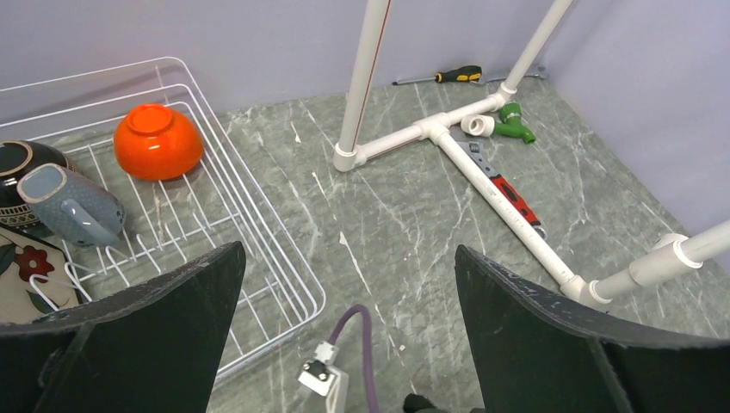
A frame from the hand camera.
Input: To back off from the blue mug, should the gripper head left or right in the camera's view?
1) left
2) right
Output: 2
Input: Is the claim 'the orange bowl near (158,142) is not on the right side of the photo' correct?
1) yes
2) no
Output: 1
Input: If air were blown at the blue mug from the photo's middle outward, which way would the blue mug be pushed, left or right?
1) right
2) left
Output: 2
